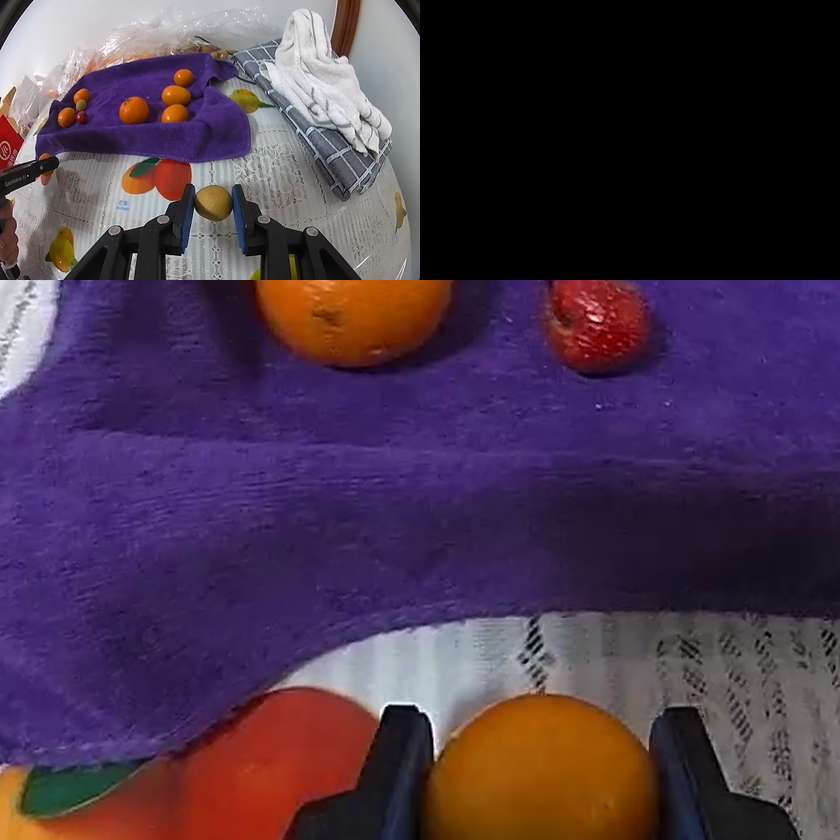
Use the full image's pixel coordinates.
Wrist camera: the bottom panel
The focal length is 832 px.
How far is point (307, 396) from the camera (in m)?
0.167
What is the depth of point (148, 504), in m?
0.114
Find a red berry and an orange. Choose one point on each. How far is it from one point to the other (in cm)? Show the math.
Red berry: pixel (596, 322), depth ≈ 17.0 cm
Orange: pixel (541, 834), depth ≈ 9.8 cm
Gap across the image ≈ 8.1 cm
Depth gap = 17.0 − 9.8 = 7.2 cm
Straight-line distance = √(gap across the image² + depth gap²) = √(8.1² + 7.2²) = 10.8 cm
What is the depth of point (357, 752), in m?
0.137
